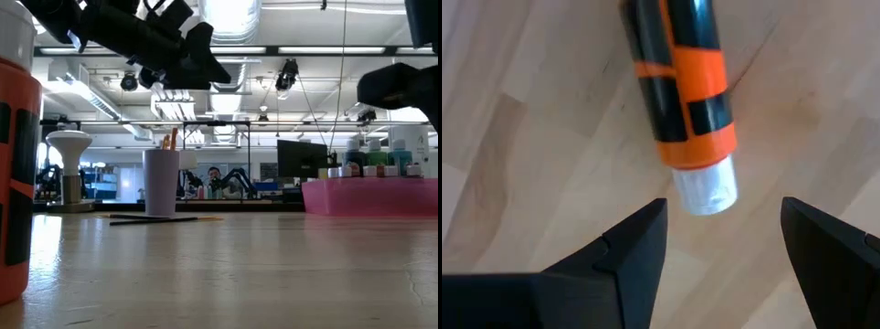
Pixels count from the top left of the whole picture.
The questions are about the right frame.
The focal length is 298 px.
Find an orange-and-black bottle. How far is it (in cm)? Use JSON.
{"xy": [683, 87], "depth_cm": 10.4}
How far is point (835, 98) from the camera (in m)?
0.139
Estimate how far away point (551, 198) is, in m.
0.150
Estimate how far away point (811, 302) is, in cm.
8.5
